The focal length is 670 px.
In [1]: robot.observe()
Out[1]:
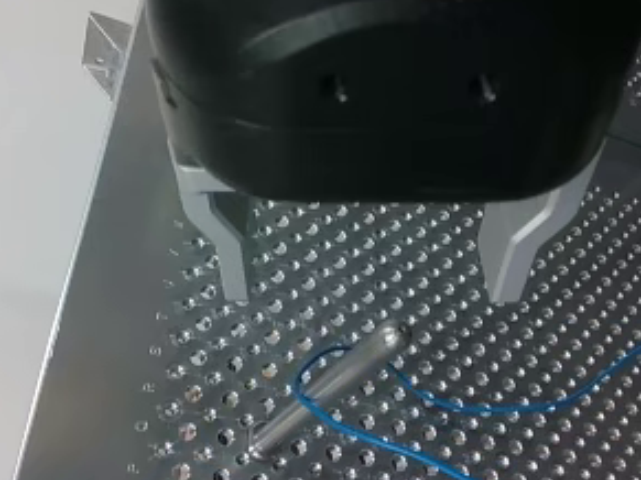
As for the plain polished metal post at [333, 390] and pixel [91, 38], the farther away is pixel [91, 38].
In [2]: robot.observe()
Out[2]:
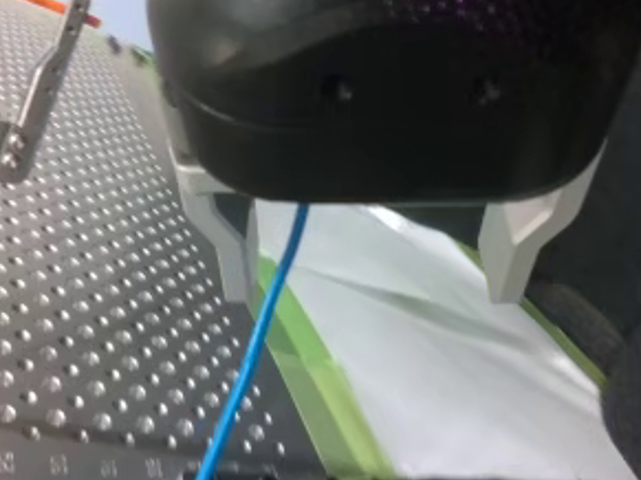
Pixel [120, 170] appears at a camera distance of 52.0 cm.
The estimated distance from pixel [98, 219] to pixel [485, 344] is 37.1 cm.
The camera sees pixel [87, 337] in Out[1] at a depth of 34.3 cm.
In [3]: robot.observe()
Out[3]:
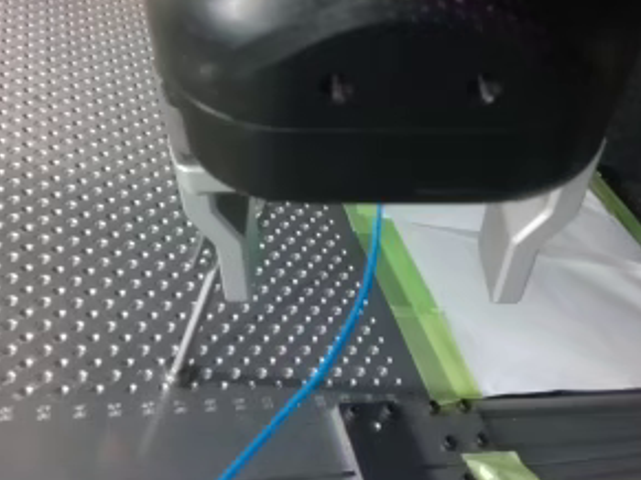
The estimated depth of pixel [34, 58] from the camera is 64.6 cm.
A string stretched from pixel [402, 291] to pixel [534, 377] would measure 13.4 cm.
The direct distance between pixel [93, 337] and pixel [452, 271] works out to 34.6 cm.
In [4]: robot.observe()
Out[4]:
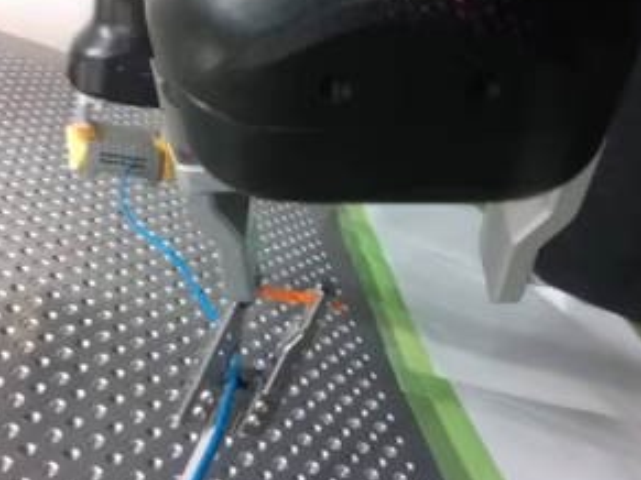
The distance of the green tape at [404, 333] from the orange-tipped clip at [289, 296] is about 35.4 cm.
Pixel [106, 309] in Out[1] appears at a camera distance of 35.4 cm.
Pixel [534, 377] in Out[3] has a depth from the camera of 57.4 cm.
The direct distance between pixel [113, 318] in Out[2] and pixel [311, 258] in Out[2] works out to 24.0 cm.
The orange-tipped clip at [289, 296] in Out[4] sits 21.0 cm from the camera.
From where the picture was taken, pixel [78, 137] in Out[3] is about 58.4 cm away.
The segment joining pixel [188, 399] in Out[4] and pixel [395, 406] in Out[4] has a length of 27.2 cm.
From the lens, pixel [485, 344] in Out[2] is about 62.5 cm away.
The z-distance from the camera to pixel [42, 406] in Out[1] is 32.0 cm.
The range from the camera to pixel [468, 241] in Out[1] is 47.7 cm.
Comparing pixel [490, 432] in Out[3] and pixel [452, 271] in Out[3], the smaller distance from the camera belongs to pixel [490, 432] in Out[3].
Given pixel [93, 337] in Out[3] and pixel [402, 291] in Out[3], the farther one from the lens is pixel [402, 291] in Out[3].
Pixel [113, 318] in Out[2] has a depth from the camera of 35.7 cm.
